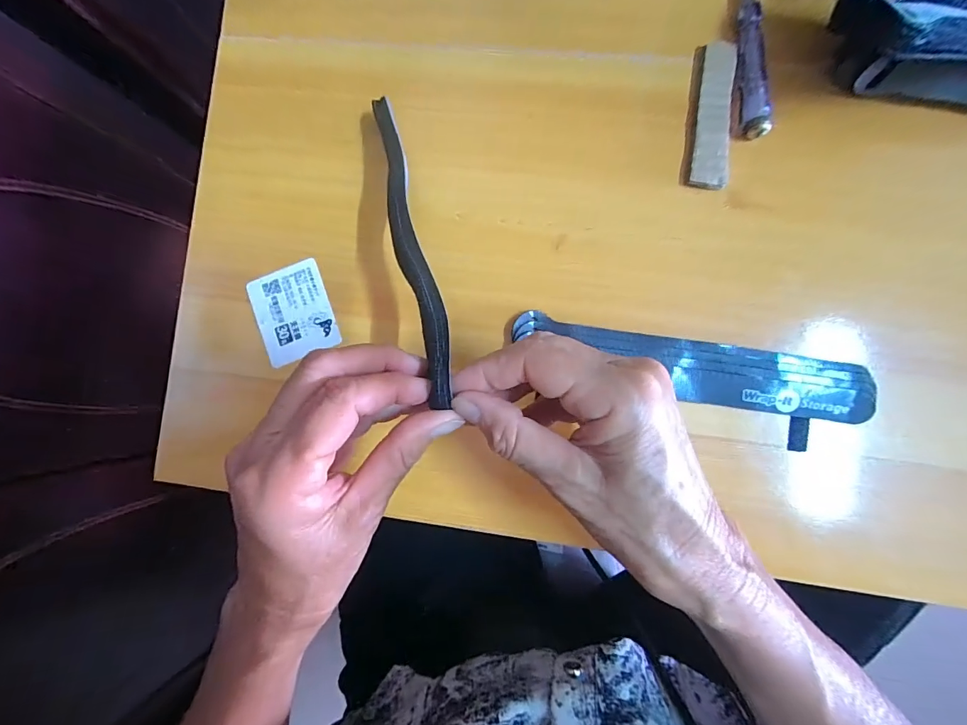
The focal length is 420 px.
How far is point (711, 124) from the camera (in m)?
0.24
